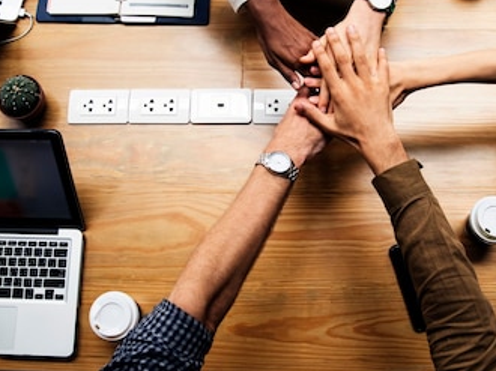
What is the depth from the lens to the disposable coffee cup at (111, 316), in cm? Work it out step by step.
Edges: (88, 316), (140, 316)
Actual size parallel to the image plane ≈ 10.5 cm
Apparent size = 140 − 88 = 52 px
Focal length ≈ 580 px
Depth = focal length × actual size / apparent size = 580 × 10.5 / 52 = 117.1 cm
